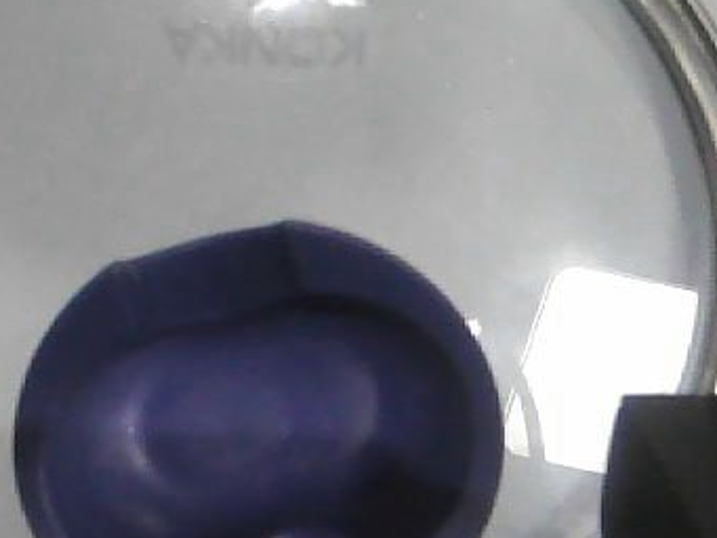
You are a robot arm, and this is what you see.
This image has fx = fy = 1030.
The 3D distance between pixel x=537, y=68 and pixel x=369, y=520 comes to 8.2 cm.
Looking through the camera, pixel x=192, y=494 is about 13.7 cm away.
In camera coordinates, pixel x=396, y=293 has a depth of 12.4 cm.
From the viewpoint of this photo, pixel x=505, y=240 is 18.4 cm away.
